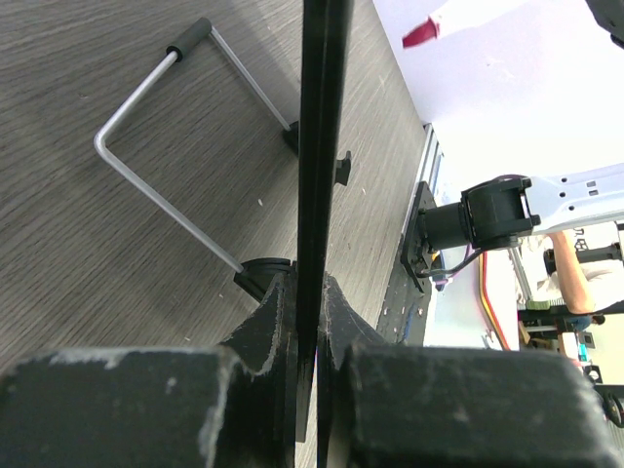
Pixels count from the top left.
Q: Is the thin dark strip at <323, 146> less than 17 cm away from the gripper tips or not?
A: yes
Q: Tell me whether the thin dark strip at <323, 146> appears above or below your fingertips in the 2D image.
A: above
